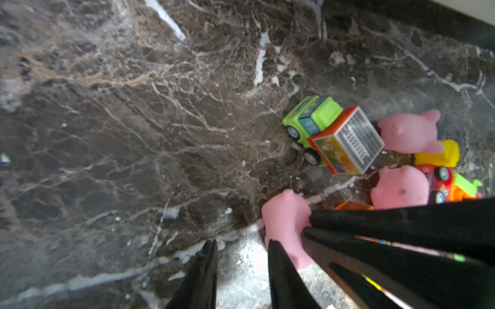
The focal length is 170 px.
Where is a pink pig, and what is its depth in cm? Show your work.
Location: (410, 133)
Opposite edges: (408, 113), (413, 153)
Apparent size = sqrt((413 - 408)**2 + (153 - 113)**2) = 40 px
Physical size ~ 3.1 cm
Depth = focal length * physical size / apparent size = 170 * 3.1 / 40 = 13.2 cm
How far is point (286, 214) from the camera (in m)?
0.10
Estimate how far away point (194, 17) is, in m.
0.11
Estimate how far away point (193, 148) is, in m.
0.11
